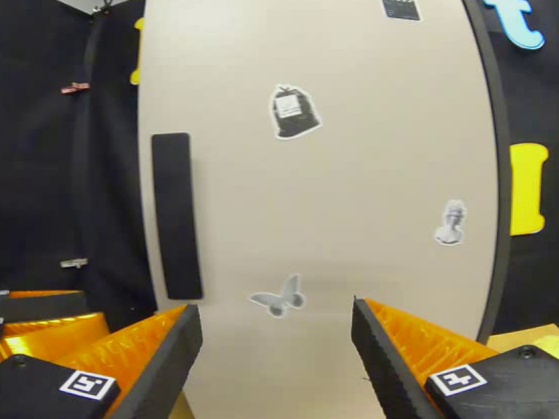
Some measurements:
**Question:** Which of the surface at <25, 130> or the surface at <321, 298> is the shorter distance from the camera?
[A] the surface at <25, 130> [B] the surface at <321, 298>
**Answer:** [B]

**Question:** How far from the surface at <125, 378> is the surface at <25, 130>?
[A] 55.8 centimetres [B] 15.1 centimetres [C] 107.5 centimetres [D] 29.0 centimetres
**Answer:** [C]

**Question:** Is the gap between the camera and the surface at <103, 230> smaller than 200 centimetres?
[A] No [B] Yes
**Answer:** [B]

**Question:** Seen from the camera, which is farther off, the surface at <309, 6> or the surface at <125, 378>?
[A] the surface at <125, 378> [B] the surface at <309, 6>
**Answer:** [B]

